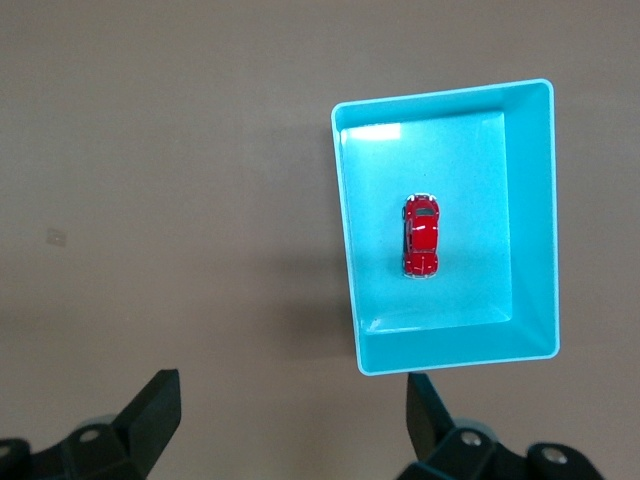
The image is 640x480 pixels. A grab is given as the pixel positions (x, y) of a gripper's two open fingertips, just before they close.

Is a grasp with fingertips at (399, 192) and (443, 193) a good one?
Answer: No

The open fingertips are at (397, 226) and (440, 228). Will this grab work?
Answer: Yes

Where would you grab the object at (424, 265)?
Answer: [[398, 235], [441, 236]]

